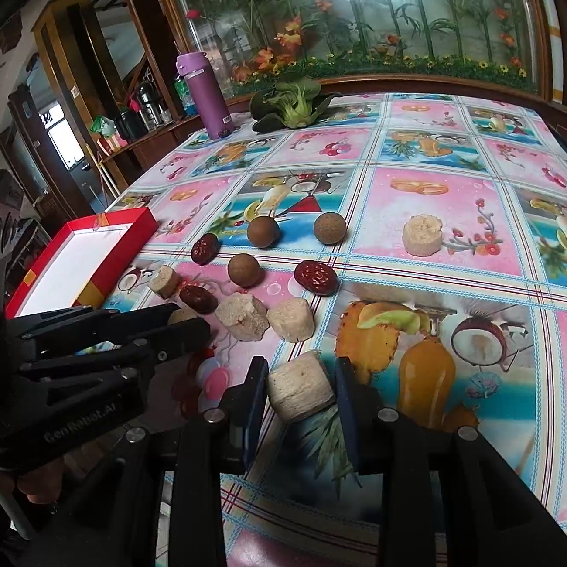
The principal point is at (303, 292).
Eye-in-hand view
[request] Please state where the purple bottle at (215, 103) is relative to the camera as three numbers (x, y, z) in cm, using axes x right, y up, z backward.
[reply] -18.0, 40.4, -43.9
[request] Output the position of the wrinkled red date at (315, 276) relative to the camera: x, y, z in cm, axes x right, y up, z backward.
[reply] 0.8, 1.1, -15.5
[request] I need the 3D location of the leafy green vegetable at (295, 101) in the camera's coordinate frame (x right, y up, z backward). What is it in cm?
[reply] -0.9, 31.4, -35.4
